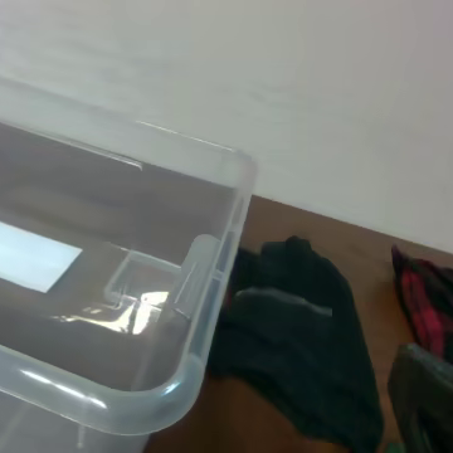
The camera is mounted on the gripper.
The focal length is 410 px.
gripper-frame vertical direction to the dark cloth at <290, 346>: down
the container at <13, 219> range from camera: 0.411 m
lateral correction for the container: 0.178 m to the left
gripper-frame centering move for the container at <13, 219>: 0.178 m to the left; 0.094 m down
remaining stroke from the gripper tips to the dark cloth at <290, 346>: 0.172 m
